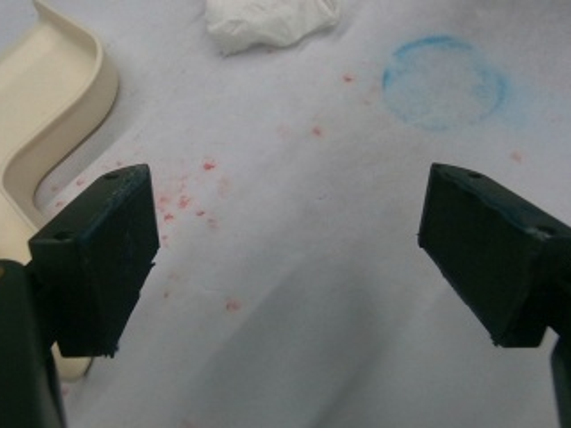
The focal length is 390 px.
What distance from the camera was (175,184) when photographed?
155 millimetres

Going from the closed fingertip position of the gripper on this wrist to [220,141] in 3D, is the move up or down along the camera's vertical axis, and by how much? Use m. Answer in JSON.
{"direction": "up", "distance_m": 0.026}

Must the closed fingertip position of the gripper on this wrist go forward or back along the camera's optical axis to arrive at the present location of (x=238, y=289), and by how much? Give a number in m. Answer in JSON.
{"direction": "forward", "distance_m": 0.023}

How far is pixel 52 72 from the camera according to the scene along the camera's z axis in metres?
0.197

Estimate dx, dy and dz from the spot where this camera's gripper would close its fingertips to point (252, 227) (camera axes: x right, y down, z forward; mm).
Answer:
(-12, 9, 33)

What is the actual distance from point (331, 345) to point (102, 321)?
6.9 centimetres

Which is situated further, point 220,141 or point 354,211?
point 220,141

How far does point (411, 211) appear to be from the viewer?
13.4 centimetres

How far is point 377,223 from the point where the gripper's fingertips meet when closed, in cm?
4.1

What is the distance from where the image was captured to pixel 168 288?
135mm

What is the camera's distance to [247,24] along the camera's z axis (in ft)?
0.600

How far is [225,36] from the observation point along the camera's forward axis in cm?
18.1

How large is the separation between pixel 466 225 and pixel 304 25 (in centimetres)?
13.7

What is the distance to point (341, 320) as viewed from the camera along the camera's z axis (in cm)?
12.1

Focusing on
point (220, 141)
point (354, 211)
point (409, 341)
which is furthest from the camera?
point (220, 141)

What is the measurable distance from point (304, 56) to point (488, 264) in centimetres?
12.8

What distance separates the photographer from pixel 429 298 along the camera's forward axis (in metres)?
0.120

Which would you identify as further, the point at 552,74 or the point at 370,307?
the point at 552,74

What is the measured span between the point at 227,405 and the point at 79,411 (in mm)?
50

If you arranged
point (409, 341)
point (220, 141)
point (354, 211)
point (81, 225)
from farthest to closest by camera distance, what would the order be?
point (220, 141)
point (354, 211)
point (409, 341)
point (81, 225)

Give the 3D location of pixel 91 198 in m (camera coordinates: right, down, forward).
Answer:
(-0.044, -0.003, 0.085)

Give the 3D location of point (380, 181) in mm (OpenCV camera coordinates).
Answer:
(34, -12, 140)

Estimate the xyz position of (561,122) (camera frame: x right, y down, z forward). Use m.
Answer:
(0.097, -0.032, 0.139)

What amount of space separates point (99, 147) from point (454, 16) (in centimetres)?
16.6

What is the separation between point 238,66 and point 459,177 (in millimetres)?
125

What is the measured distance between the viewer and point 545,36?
15.7 centimetres

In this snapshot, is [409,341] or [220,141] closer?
[409,341]
